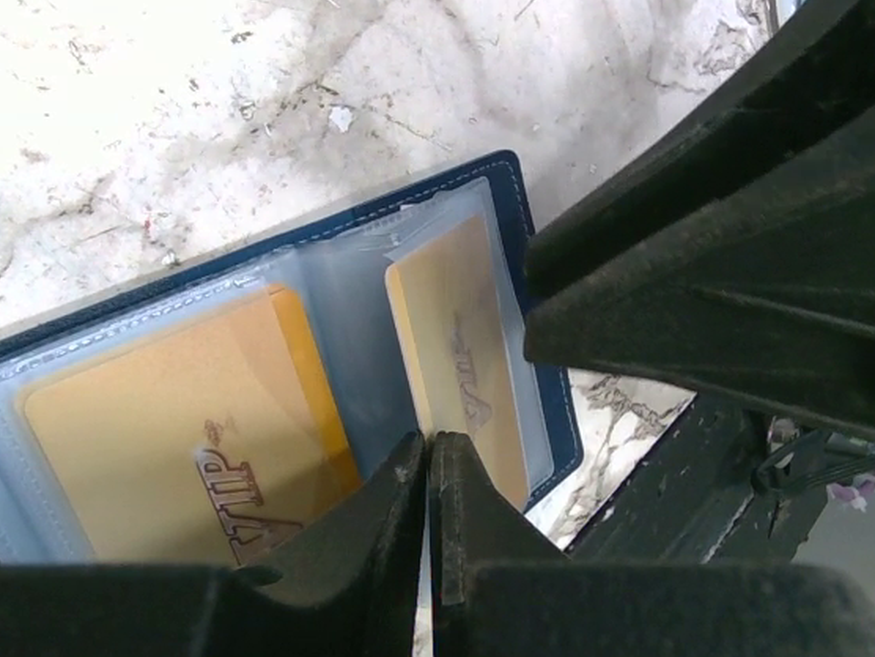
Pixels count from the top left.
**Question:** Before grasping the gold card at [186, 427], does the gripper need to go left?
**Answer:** Yes

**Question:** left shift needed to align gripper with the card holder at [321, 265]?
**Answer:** Yes

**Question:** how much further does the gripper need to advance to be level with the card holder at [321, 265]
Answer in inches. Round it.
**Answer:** 1

